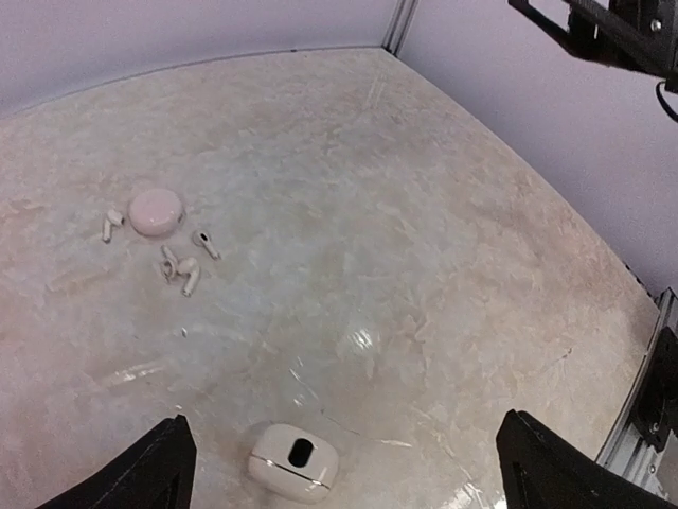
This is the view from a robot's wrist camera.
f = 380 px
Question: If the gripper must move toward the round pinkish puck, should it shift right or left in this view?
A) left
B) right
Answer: A

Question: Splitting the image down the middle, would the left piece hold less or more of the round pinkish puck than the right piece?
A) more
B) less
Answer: A

